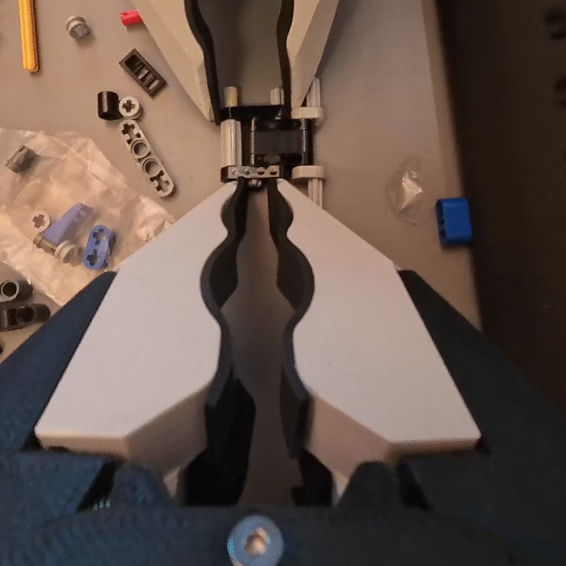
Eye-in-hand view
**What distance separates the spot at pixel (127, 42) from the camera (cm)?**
15.5 cm or so.

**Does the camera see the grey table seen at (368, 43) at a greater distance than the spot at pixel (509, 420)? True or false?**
true

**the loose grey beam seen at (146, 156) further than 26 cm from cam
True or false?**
false

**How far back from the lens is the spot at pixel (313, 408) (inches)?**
I'd estimate 2.8 in.

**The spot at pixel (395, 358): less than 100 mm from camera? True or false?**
true

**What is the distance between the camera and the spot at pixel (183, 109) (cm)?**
That's 15.4 cm.

